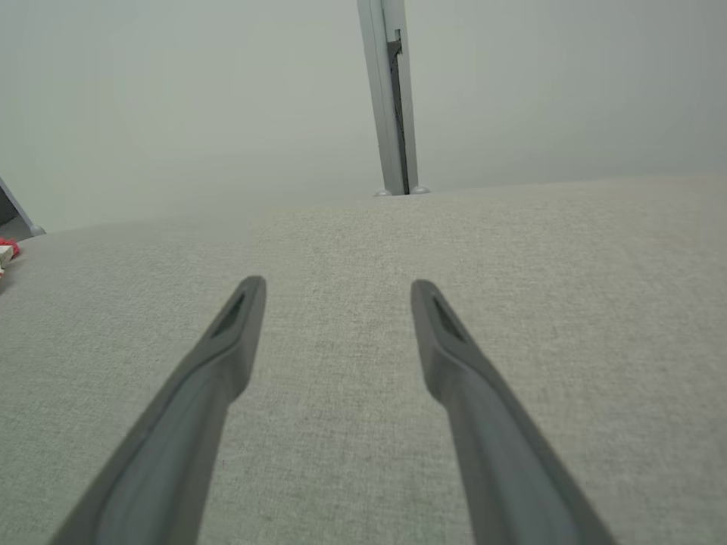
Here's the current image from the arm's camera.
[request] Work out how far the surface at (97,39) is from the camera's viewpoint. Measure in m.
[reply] 0.623 m
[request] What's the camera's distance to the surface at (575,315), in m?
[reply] 0.216 m
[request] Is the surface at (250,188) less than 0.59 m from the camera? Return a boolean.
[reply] false
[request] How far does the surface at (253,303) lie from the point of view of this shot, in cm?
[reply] 9.2 cm
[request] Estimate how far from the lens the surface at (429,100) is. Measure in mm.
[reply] 601 mm
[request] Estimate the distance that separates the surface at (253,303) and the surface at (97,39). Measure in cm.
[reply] 82.2 cm
